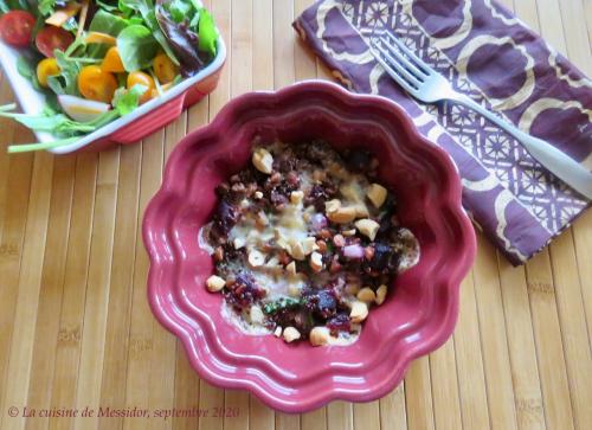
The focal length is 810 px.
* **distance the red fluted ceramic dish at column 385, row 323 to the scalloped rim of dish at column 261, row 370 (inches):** 3
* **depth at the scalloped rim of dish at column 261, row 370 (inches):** 16
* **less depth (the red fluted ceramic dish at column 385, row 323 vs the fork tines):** red fluted ceramic dish
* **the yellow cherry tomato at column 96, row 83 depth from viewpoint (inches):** 18
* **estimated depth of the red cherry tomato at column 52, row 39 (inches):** 19
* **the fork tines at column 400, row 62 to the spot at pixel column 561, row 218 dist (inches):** 5
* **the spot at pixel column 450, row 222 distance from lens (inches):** 17
